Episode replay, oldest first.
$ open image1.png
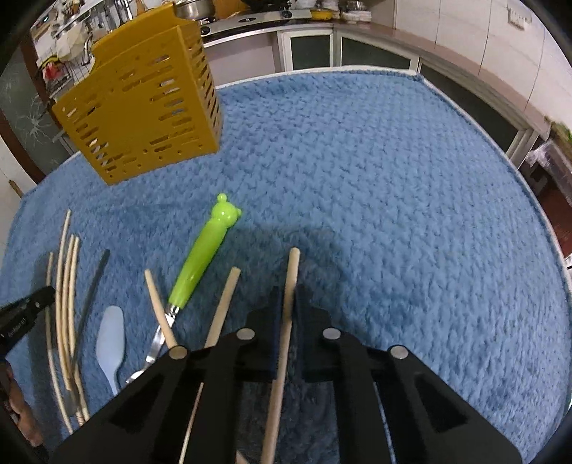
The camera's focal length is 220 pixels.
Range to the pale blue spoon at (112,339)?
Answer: 0.110 meters.
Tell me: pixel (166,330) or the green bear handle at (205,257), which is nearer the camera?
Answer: Pixel (166,330).
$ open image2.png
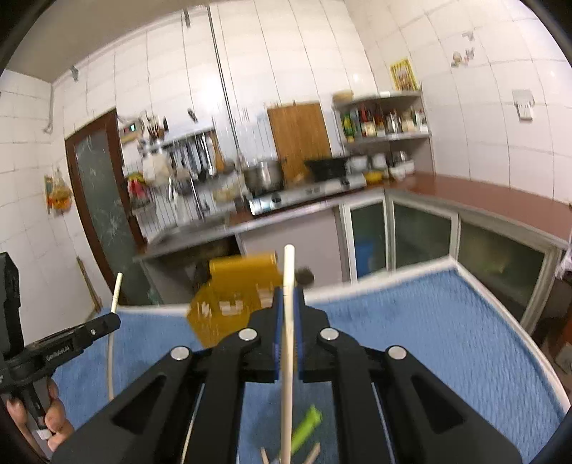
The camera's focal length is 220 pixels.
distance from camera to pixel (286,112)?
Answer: 1.495 meters.
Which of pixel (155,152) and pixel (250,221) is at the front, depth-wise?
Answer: Pixel (250,221).
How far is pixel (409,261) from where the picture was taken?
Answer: 1.199 meters.
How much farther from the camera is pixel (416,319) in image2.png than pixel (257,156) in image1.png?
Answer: 0.133 meters.
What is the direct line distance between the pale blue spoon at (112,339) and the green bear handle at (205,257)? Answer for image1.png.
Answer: 0.102 meters.
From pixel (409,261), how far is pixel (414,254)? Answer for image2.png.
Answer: 0.069 meters.
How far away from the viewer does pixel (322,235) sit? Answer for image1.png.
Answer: 0.144 meters.
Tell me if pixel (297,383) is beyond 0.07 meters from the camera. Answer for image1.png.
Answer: Yes.
